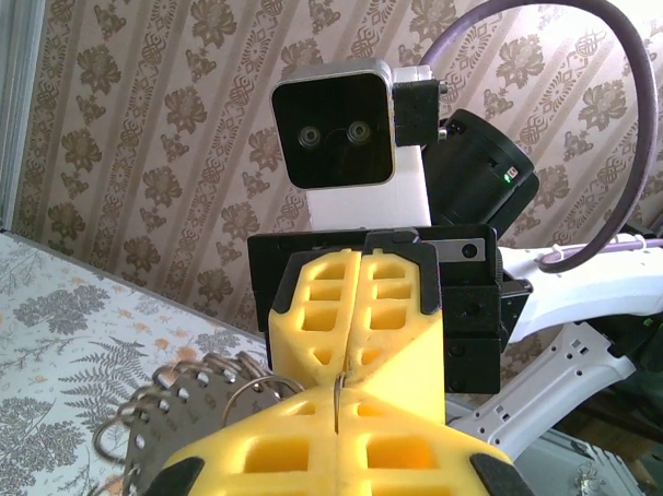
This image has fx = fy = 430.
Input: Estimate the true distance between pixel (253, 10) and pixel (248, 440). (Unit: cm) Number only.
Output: 65.6
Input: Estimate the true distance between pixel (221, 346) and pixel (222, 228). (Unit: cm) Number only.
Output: 19.9
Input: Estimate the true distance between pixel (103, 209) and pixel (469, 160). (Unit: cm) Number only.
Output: 69.0
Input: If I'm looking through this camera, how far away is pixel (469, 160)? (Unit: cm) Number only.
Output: 22.7
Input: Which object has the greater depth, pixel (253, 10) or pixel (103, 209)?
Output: pixel (103, 209)
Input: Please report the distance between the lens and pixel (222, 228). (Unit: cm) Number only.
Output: 73.1
